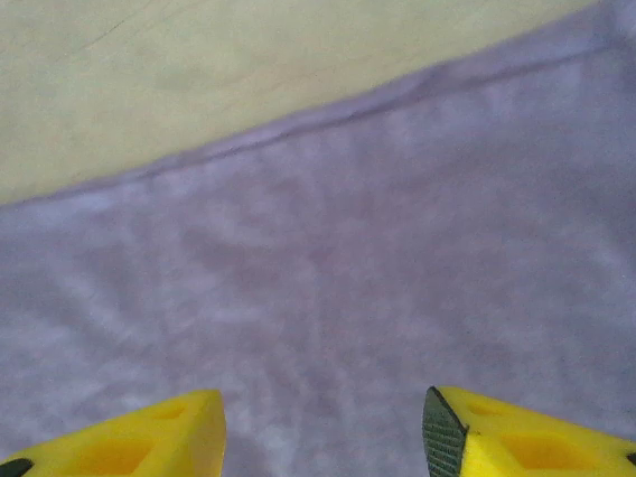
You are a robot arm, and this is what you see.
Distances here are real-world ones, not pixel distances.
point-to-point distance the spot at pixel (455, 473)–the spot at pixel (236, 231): 12.9 cm
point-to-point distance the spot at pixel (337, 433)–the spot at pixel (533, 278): 9.2 cm
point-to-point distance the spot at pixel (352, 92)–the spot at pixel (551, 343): 11.4 cm
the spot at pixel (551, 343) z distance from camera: 14.6 cm
